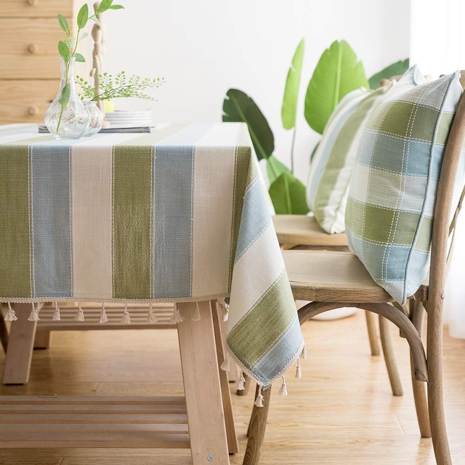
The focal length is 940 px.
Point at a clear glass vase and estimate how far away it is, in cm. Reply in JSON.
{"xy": [67, 107], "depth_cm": 191.4}
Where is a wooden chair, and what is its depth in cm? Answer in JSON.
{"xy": [322, 241], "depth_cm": 249.3}
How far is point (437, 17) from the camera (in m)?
3.05
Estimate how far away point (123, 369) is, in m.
2.65
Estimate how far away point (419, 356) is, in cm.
192.2
